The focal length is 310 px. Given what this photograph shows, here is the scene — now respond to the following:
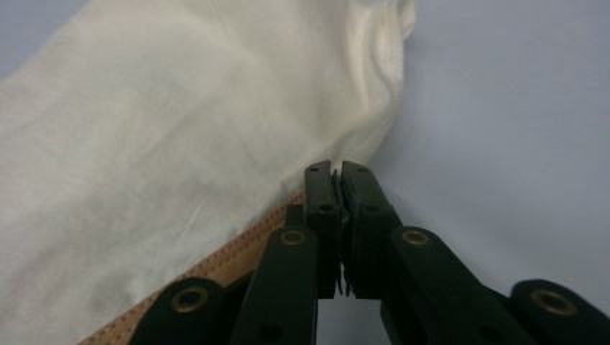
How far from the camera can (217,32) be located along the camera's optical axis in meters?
0.156

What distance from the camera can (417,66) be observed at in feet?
0.467

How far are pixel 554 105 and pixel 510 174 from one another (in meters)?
0.044

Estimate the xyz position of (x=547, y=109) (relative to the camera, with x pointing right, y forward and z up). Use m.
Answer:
(0.105, 0.135, 0.027)

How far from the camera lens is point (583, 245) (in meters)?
0.110

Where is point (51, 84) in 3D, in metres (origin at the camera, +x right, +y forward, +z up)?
(-0.120, 0.147, 0.042)

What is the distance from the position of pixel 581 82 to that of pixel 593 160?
41 millimetres

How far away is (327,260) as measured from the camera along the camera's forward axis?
79mm

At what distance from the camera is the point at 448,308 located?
0.051m

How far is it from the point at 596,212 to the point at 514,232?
1.31 inches

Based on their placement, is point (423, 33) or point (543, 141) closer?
point (543, 141)

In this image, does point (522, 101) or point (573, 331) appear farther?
point (522, 101)

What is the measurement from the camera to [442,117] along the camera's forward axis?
0.133 m

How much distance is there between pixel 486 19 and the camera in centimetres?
15.8

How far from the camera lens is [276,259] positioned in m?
0.065

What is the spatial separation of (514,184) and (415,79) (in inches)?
2.32

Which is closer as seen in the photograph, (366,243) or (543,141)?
(366,243)
